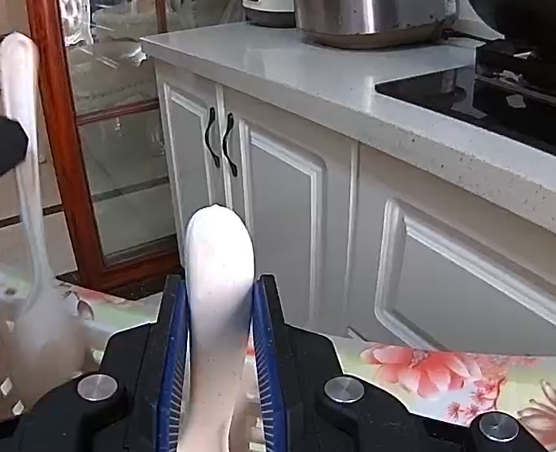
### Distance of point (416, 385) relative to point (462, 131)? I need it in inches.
11.6in

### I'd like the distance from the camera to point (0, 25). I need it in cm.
464.7cm

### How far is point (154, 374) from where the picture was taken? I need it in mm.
87mm

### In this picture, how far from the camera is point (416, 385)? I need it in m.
0.341m

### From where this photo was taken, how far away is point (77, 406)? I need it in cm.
7.4cm

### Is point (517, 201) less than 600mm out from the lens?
yes

